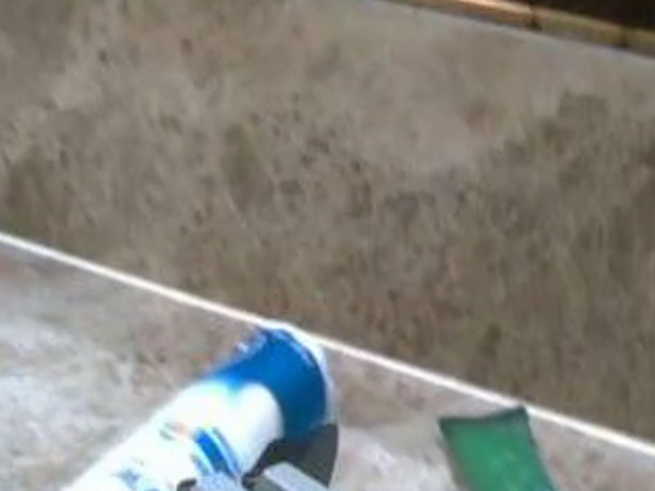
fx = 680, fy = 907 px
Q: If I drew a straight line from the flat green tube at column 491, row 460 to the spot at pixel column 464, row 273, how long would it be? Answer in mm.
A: ~71 mm.
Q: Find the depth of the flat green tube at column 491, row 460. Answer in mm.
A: ~242 mm.
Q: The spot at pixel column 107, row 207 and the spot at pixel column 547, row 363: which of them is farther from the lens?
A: The spot at pixel column 107, row 207.
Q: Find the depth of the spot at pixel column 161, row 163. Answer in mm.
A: ~349 mm.
